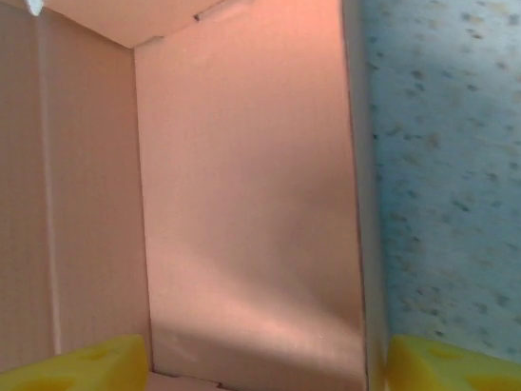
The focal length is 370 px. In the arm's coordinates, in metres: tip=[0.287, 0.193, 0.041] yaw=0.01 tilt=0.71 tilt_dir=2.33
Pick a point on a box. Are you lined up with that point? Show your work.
Box: at (164, 182)
Where the gripper would land, going straight down: (313, 326)
Offset right in the picture: about -0.061 m
Offset up in the picture: about 0.051 m
Picture right, in the arm's axes = (cos(yaw), sin(yaw)) = (cos(0.01), sin(0.01)) = (1.000, 0.010)
Picture up, in the arm's axes = (-sin(yaw), cos(yaw)) = (-0.010, 1.000)
Move = offset right * picture right + offset up * picture up = -0.061 * (1.000, 0.010) + 0.051 * (-0.010, 1.000) = (-0.062, 0.050) m
Goal = tip + move = (0.287, 0.193) + (-0.062, 0.050) = (0.225, 0.243) m
Length of the move = sqrt((-0.062)^2 + 0.050^2) = 0.080 m
Lined up (within 0.02 m)? 0.080 >= 0.02, so no
